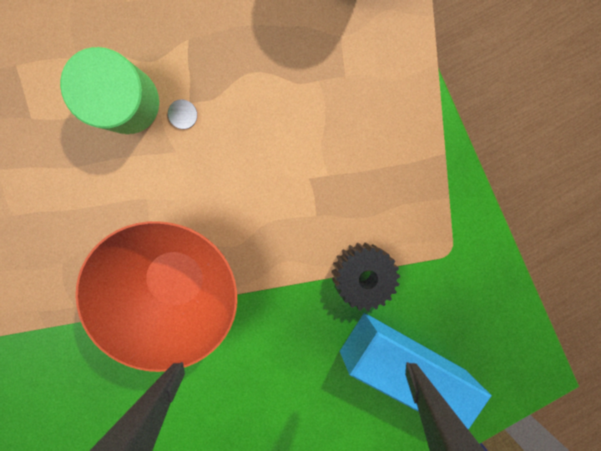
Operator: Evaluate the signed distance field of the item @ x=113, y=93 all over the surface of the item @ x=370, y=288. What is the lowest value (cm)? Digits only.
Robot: 15
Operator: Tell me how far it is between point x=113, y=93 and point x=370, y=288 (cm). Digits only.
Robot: 20
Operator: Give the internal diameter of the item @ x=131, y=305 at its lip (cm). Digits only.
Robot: 9
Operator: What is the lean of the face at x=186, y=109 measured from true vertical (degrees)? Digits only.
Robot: 90
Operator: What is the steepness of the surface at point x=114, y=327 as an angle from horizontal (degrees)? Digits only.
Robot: 61
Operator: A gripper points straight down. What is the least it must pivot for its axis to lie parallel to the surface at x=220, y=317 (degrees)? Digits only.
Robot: 30
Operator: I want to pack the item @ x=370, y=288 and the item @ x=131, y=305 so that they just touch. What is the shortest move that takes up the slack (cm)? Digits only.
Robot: 7
